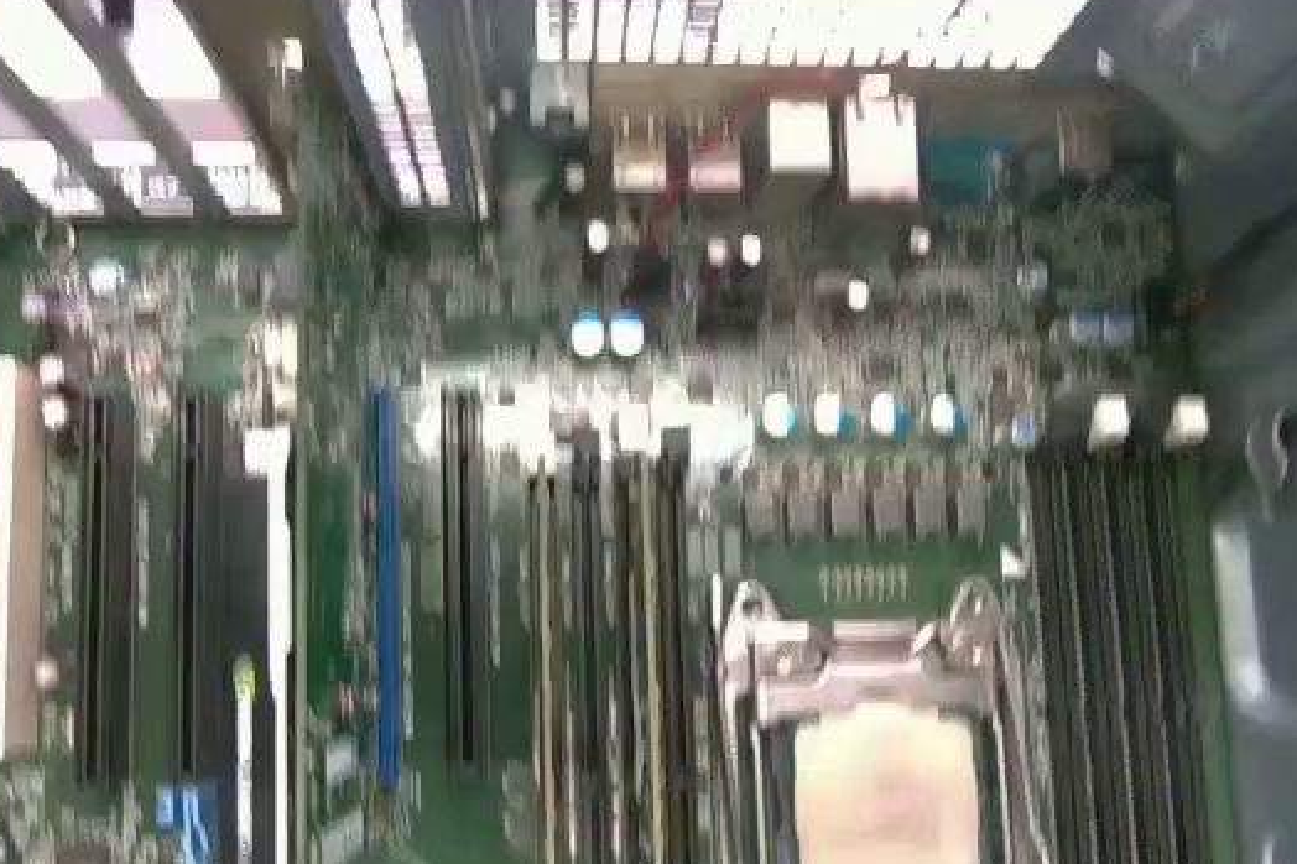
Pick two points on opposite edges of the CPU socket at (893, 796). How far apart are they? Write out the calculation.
Real size ~ 7.4 cm
Edge pixels: (721, 798), (1030, 795)
Apparent size = sqrt((1030 - 721)**2 + (798 - 795)**2) = 309 px
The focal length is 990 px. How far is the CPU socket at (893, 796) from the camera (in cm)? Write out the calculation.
Distance from the camera = focal length * real size / apparent size = 990 * 7.4 / 309 = 23.7 cm
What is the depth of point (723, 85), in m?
0.219
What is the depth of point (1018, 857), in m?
0.232
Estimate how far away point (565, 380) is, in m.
0.239
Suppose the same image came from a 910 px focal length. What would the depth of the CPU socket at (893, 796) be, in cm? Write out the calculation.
Distance from the camera = focal length * real size / apparent size = 910 * 7.4 / 309 = 21.8 cm
